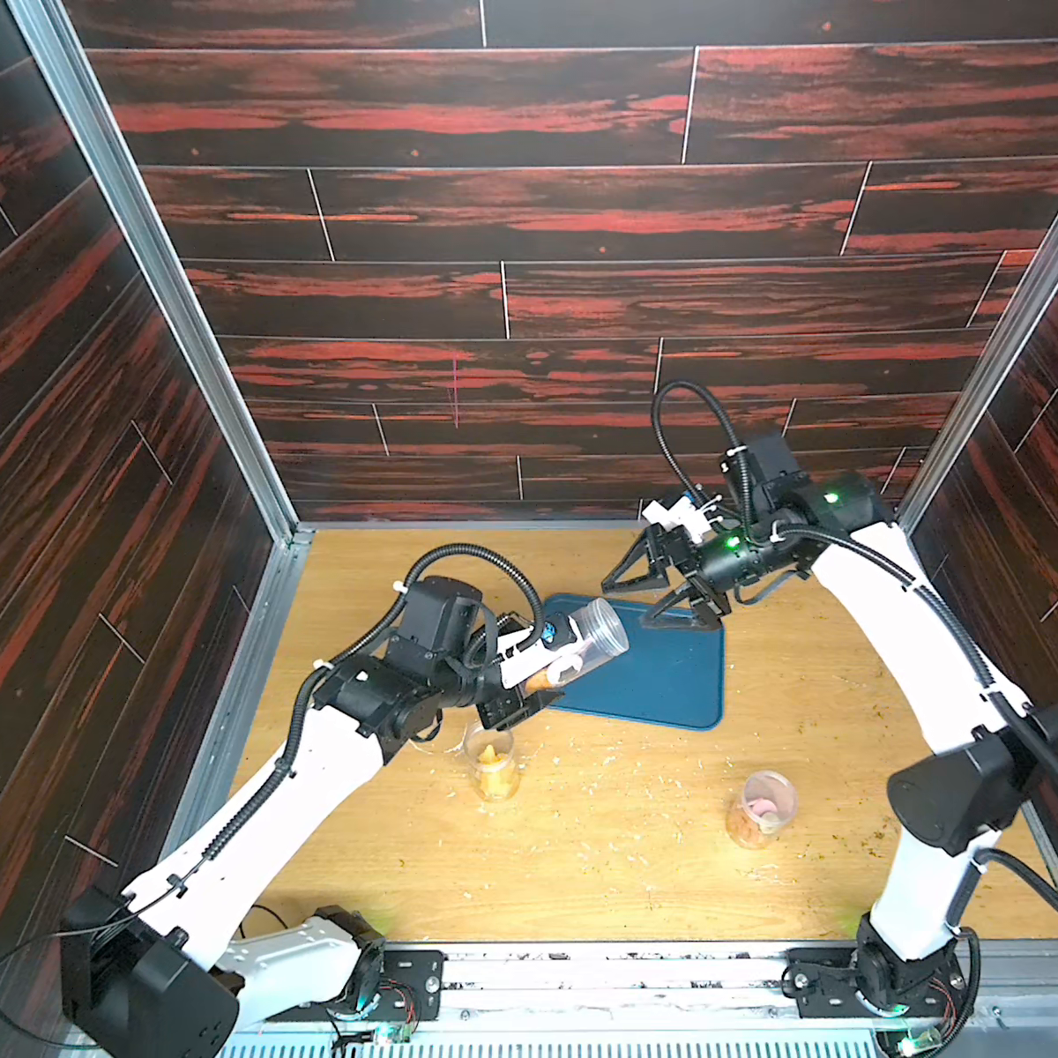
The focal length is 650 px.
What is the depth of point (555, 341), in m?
0.95
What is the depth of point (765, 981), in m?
0.76
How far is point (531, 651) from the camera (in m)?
0.63
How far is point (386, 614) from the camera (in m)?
0.58
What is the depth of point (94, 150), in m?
0.75
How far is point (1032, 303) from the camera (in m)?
0.90
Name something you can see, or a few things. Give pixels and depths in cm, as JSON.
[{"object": "clear jar with pink cookie", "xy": [766, 809], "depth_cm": 83.7}]
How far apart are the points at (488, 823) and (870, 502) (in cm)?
62.7
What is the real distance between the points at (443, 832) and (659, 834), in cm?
29.1
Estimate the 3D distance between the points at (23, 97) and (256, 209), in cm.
23.8
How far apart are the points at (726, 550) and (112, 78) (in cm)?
85.5
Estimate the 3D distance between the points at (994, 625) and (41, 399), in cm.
128.9
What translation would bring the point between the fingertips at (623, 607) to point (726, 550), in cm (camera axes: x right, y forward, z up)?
9.5, -7.4, 5.8
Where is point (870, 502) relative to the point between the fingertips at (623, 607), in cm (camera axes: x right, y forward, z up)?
19.3, -16.6, 9.3
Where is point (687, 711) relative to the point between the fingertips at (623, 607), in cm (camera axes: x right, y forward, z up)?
11.9, 25.7, -16.5
